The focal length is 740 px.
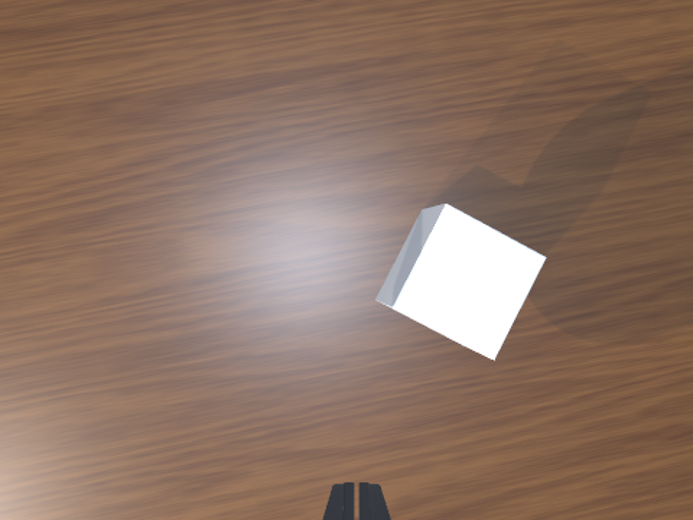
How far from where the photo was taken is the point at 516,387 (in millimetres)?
264

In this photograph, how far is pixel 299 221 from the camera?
255 millimetres

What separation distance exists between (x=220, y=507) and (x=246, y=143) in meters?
0.124

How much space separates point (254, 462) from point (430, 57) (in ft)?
0.501

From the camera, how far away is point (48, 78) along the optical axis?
24.5 centimetres

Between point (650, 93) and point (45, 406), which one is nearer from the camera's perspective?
point (45, 406)

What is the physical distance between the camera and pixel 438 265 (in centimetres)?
22.5

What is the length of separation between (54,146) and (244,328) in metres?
0.088

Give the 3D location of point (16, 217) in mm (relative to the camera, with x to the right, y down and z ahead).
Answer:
(-109, -14, 245)

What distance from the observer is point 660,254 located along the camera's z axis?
0.885 feet

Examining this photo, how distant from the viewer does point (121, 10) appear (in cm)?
24.8

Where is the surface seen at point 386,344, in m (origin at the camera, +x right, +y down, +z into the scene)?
(0.014, 0.029, 0.259)

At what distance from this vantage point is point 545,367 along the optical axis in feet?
0.871

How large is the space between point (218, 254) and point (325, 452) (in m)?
0.077

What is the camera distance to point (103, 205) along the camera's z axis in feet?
0.813

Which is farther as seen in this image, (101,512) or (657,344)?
(657,344)
